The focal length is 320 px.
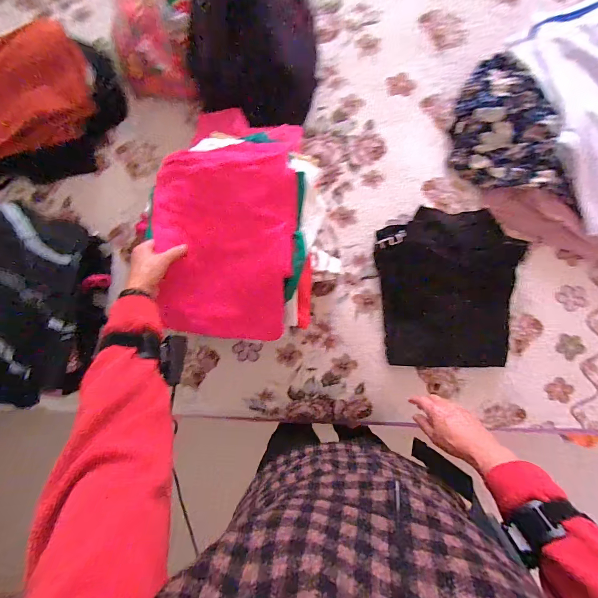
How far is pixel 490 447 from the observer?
447 millimetres

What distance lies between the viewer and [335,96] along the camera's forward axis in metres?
0.718

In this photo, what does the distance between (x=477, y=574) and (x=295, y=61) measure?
0.796 m

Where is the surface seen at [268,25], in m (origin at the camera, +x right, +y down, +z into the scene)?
(-0.061, -0.521, 0.615)

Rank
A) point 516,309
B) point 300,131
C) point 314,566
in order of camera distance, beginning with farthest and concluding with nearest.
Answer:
1. point 516,309
2. point 300,131
3. point 314,566

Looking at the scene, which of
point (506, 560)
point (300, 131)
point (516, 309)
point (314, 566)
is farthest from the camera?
point (516, 309)

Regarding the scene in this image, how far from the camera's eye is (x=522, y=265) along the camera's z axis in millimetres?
687

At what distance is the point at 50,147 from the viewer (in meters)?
0.625

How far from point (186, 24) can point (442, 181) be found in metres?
0.593

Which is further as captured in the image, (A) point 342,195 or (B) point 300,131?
(A) point 342,195

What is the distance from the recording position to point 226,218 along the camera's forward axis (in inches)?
20.37

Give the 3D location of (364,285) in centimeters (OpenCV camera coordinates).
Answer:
(13.0, -2.8, 68.2)

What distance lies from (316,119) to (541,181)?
462 mm

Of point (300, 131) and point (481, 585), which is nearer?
point (481, 585)

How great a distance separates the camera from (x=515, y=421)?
710 millimetres

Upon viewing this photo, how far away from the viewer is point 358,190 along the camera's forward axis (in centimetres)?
70.7

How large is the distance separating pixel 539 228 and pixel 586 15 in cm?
43.2

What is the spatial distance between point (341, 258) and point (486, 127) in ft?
1.220

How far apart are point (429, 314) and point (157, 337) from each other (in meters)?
0.519

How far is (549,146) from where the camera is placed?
2.162 ft

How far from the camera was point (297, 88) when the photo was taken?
673mm

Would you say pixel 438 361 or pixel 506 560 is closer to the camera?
pixel 506 560

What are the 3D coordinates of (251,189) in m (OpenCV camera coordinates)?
(-0.079, -0.178, 0.521)
